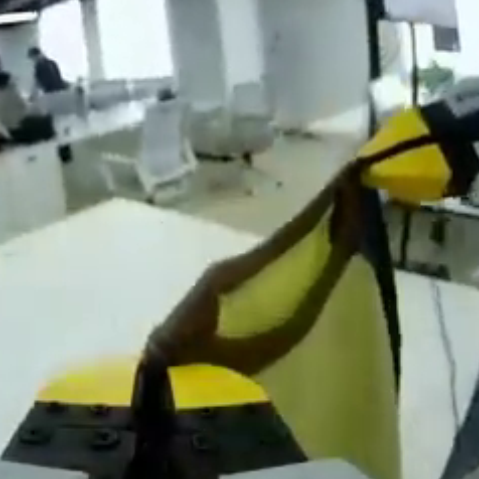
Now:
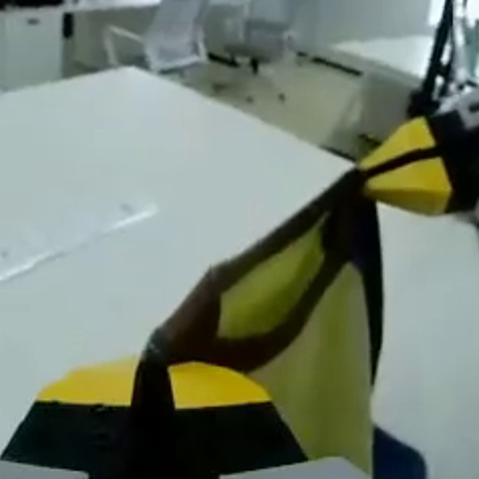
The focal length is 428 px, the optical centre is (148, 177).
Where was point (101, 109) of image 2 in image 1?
[93, 245]
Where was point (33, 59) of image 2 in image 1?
[37, 196]
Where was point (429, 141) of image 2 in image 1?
moved
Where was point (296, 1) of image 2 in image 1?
[275, 86]
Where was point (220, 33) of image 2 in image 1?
[208, 134]
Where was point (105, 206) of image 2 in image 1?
[98, 329]
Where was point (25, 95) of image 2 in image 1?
[28, 240]
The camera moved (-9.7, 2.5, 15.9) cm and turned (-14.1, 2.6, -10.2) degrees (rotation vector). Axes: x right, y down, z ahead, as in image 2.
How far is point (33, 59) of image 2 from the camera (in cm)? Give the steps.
Same point in image 1: (37, 196)
Lens distortion: too large to triangulate
Depth by eye ≈ 239.2 cm
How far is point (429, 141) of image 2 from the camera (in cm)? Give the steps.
Same point in image 1: it moved, so can't triangulate
Depth by eye ≈ 18.6 cm
